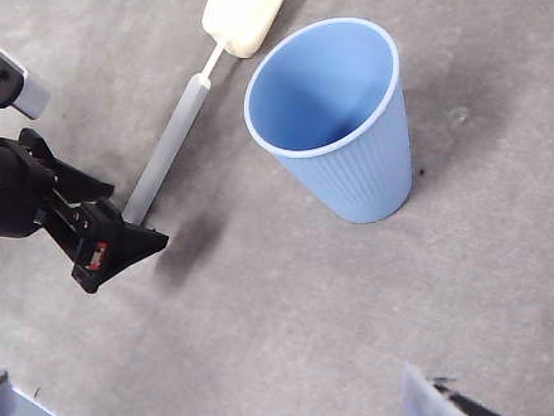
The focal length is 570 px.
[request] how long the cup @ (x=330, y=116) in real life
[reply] 11.3 cm.
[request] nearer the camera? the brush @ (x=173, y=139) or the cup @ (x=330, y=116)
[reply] The cup.
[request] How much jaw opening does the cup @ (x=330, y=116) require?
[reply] 8.0 cm.
